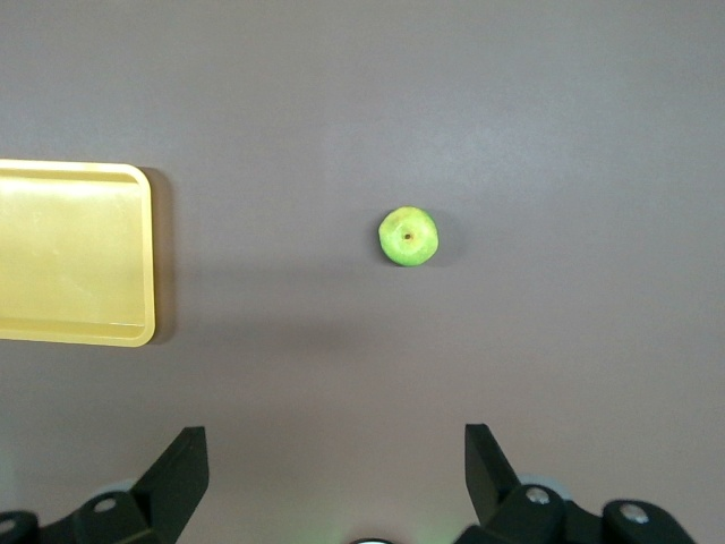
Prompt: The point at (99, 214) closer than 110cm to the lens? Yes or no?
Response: Yes.

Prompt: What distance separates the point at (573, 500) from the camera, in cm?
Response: 65.7

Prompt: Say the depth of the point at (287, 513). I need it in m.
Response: 0.698

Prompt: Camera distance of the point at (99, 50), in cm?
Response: 60.5

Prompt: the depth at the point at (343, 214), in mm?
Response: 616

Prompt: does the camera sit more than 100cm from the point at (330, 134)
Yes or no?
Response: No.

